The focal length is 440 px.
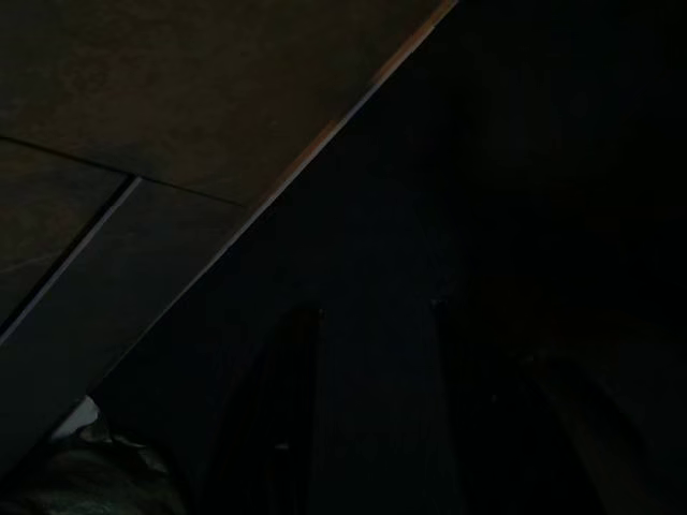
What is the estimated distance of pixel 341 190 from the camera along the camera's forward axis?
685 mm

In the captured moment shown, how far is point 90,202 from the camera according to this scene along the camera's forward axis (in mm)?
357

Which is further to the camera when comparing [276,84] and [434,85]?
[434,85]

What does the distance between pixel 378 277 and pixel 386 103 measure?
0.882 feet

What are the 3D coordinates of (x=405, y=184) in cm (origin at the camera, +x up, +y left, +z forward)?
(10.7, -8.9, 66.4)

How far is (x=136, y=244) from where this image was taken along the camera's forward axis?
45.9cm

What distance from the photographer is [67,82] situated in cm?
26.2

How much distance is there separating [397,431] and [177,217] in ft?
1.44

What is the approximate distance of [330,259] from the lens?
68.7 centimetres

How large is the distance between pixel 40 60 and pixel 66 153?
2.92 inches

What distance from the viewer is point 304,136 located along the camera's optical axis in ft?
1.90

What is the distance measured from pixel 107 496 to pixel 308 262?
1.507 feet

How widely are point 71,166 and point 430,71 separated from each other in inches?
20.49

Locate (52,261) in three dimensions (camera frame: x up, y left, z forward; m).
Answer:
(-0.006, 0.257, 0.377)

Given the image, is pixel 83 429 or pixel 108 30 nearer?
pixel 108 30

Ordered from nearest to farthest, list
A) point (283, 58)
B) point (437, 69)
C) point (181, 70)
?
point (181, 70) → point (283, 58) → point (437, 69)

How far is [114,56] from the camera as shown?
0.27m

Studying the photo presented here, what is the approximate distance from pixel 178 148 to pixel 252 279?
0.35 m

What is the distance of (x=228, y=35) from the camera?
330 mm

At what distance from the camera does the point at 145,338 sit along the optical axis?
29.22 inches

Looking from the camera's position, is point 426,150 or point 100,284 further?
point 426,150

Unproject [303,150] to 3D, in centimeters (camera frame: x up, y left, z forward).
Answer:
(14.6, 6.1, 61.4)

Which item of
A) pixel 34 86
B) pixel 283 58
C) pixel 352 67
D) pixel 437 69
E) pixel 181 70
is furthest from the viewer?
pixel 437 69
